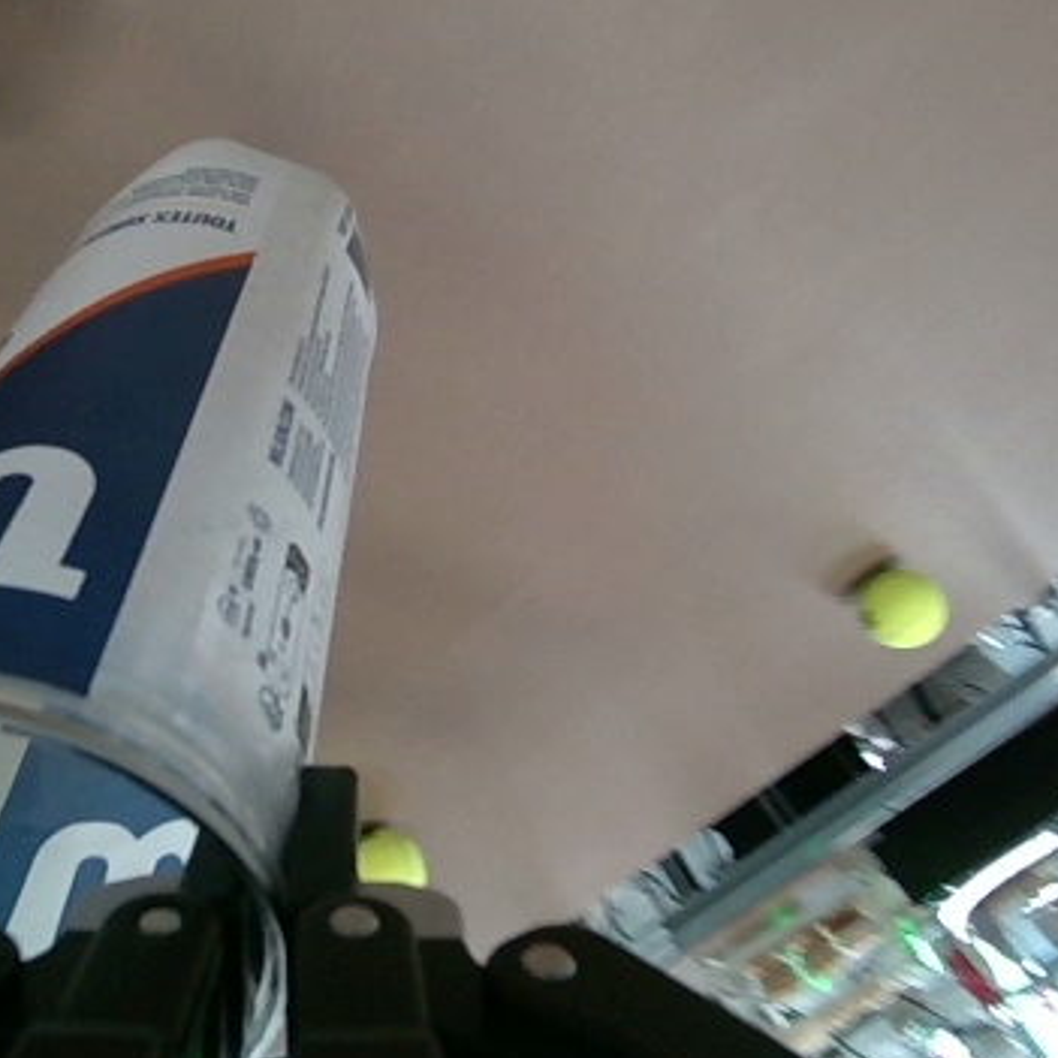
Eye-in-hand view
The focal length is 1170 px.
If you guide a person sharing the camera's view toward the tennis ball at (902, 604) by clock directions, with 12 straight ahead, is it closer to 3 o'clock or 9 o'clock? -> 3 o'clock
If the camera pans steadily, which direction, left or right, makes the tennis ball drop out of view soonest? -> left
